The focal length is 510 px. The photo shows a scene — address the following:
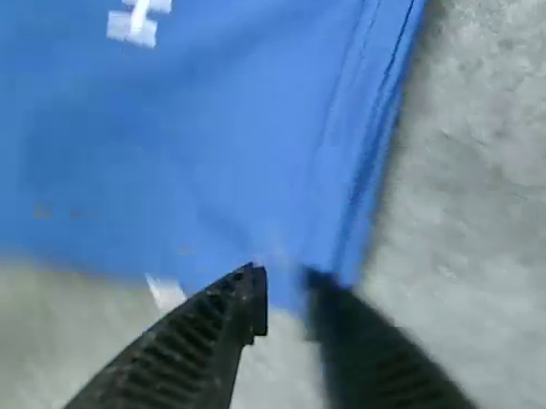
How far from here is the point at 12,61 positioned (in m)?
0.205

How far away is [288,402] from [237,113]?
13.1 centimetres

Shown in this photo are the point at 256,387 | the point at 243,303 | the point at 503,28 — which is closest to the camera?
the point at 243,303

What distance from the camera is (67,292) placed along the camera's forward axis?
230 millimetres

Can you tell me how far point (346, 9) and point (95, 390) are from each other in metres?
0.149

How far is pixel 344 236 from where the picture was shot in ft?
0.663

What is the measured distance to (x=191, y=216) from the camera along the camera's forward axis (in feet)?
0.700

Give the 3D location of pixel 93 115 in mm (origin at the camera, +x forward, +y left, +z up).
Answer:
(207, 71, 35)

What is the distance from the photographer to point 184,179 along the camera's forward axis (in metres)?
0.210

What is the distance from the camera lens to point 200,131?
0.203 m

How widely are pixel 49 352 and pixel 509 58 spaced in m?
0.228

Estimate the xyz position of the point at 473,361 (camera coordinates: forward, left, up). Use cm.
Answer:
(21.4, -8.5, -6.7)

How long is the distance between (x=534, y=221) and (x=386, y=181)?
59 mm

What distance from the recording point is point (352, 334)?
10.7 centimetres

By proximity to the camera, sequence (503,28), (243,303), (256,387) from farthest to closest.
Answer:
(256,387), (503,28), (243,303)

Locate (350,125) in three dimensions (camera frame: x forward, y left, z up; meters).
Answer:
(0.191, -0.029, 0.030)

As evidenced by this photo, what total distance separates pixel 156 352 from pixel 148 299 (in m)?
0.129

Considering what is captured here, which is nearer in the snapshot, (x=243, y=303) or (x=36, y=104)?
(x=243, y=303)

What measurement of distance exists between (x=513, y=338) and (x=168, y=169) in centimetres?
15.9

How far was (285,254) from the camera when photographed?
0.212 m

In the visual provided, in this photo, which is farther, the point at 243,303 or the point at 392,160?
the point at 392,160

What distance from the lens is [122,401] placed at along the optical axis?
88mm
